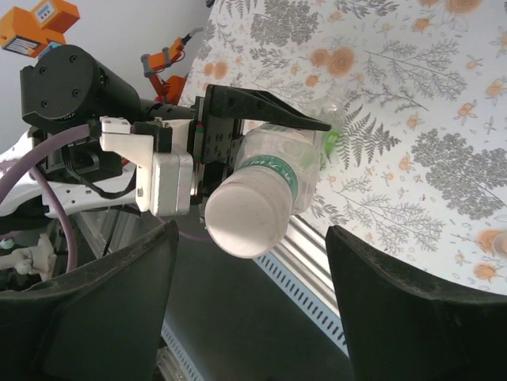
**Please provide the camera-relative position of the green label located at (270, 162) as an (x, y, z) triple in centimetres, using the convention x right, y down, z forward.**
(0.9, -1.6, 18.4)

